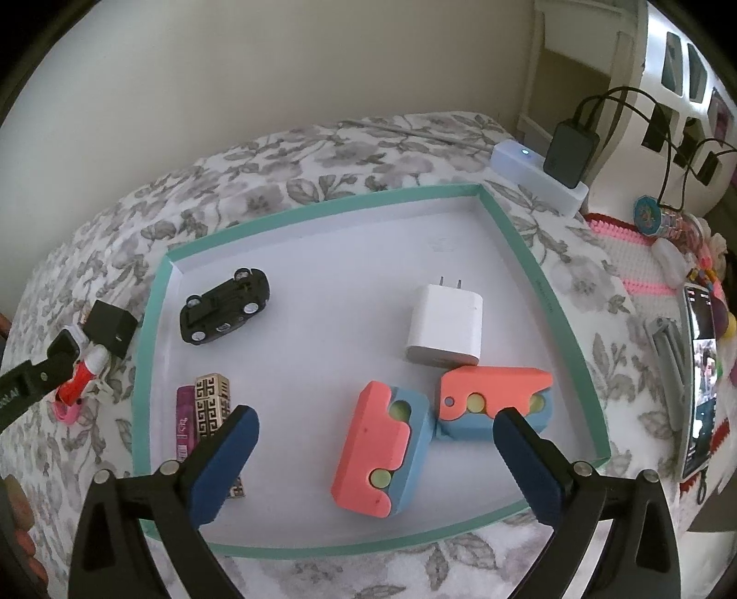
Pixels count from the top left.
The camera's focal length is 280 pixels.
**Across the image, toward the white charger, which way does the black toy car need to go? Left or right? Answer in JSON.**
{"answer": "right"}

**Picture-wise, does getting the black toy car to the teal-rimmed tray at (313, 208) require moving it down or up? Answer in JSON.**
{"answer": "up"}

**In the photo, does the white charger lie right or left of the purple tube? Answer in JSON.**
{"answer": "right"}

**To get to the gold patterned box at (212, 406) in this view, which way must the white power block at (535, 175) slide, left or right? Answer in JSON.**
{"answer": "left"}

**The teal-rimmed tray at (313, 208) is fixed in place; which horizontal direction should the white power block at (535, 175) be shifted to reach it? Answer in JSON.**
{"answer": "left"}

